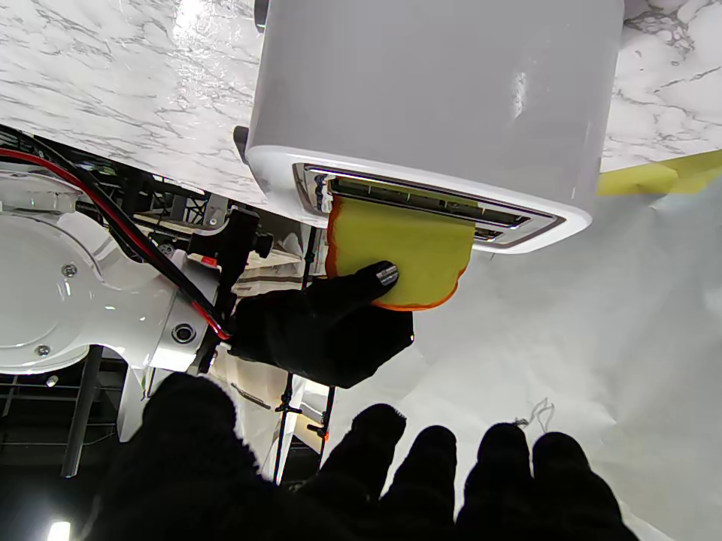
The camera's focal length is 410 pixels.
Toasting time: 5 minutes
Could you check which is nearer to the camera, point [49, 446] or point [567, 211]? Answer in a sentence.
Of point [49, 446] and point [567, 211], the lower depth value goes to point [567, 211].
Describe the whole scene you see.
The view looks upside down, with a pale toaster on a white marble-patterned surface and a black hand on a white robot arm holding a yellow, bread-shaped piece at its slot. Black fingers fill the bottom edge of the view. Cables, stands and dark framework can be seen in the background on the left.
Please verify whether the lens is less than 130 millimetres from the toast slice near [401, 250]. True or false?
false
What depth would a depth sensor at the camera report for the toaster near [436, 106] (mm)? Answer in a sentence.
Seen from the camera, the toaster near [436, 106] lies at a depth of 222 millimetres.
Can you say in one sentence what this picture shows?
A black robotic hand is holding a yellow bread-shaped piece with an orange edge at the slot of a light-coloured toaster, with black fingers in the foreground.
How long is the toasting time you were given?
The toasting time is 5 minutes.
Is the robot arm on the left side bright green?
No, it's white.
